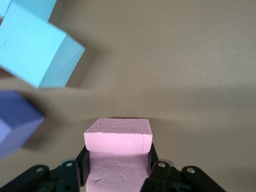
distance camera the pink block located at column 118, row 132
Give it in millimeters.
136 millimeters
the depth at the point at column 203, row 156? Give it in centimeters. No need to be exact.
21 centimeters
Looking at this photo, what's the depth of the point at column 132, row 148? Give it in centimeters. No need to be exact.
13 centimeters
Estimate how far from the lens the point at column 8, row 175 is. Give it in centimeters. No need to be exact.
22 centimeters
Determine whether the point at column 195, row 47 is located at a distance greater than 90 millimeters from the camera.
Yes
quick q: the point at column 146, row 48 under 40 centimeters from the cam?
Yes
